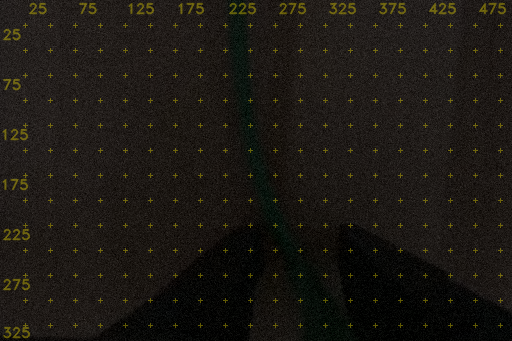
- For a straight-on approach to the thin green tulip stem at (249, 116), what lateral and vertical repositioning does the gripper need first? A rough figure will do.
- Left: 11 mm; up: 35 mm.
